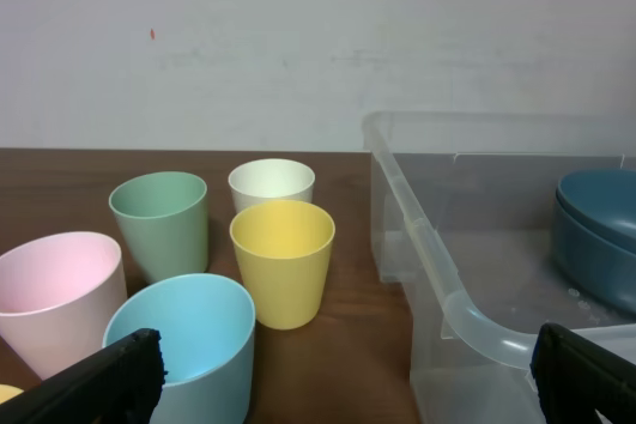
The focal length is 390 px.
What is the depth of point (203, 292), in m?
0.24
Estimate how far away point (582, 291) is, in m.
0.36
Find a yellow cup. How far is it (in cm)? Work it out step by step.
Position in the image: (283, 230)
Edge pixels: (275, 201), (305, 322)
Size in the image = √((305 - 275)² + (322 - 201)²) = 125 px
Physical size ≈ 10.0 cm
Depth = focal length · physical size / size in the image = 390 · 10.0 / 125 = 31.2 cm
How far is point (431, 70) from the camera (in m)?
0.55
